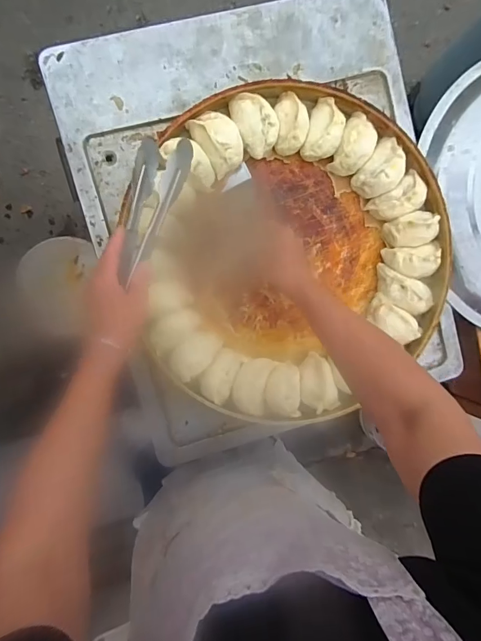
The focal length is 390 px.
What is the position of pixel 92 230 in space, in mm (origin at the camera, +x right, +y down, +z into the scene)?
(-257, -156, 681)

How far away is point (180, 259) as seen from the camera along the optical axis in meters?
0.64

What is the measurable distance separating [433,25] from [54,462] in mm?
1876

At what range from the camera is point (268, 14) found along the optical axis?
691 millimetres

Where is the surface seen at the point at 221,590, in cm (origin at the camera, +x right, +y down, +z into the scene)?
(-1.3, 18.0, 26.1)

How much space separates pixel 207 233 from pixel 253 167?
0.14 metres

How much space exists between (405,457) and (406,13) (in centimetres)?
171.3

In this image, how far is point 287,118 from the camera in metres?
0.63

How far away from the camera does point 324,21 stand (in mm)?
705

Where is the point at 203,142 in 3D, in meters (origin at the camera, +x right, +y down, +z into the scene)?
(-0.058, -0.281, 0.617)

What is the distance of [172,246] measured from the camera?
62.9 centimetres

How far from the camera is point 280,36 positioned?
69.1 centimetres

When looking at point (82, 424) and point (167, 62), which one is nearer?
point (82, 424)

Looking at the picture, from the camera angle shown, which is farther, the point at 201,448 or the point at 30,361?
the point at 30,361

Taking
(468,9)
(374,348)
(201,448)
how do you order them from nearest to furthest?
(374,348) → (201,448) → (468,9)

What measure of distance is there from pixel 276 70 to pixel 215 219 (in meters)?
0.31

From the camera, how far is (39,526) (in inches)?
13.80

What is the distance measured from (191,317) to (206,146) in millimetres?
272

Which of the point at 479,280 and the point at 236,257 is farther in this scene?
the point at 479,280

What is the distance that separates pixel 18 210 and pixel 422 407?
141.9 cm

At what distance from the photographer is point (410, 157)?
668mm

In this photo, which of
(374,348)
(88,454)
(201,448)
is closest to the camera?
(88,454)

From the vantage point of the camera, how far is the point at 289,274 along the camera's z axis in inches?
20.34
